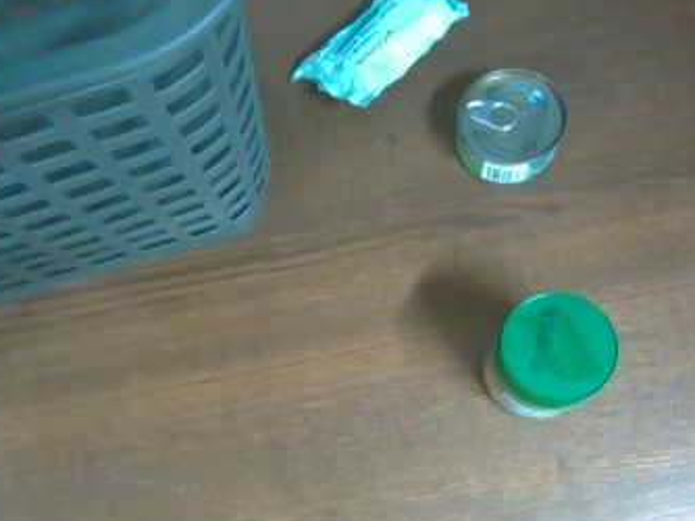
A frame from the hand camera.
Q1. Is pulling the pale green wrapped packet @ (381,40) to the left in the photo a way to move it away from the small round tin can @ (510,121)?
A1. yes

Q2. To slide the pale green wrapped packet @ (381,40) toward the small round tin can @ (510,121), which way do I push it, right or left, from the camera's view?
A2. right

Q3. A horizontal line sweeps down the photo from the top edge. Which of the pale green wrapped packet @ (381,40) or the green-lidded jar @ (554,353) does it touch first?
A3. the pale green wrapped packet

